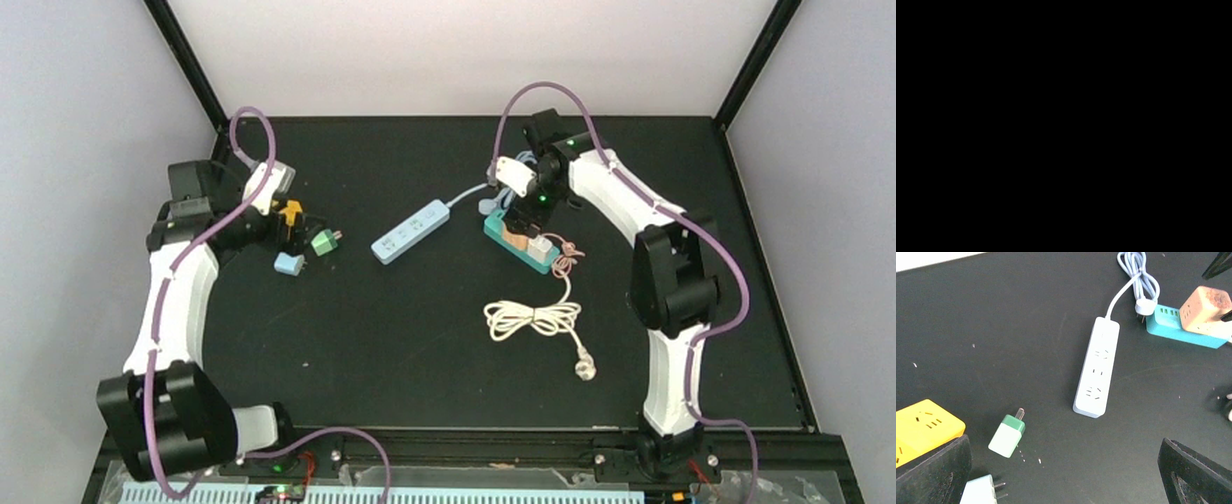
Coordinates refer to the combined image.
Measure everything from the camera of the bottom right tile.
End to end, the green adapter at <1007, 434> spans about 6.2 cm.
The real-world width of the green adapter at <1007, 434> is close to 3.0 cm.
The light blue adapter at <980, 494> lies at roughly 22.5 cm from the camera.
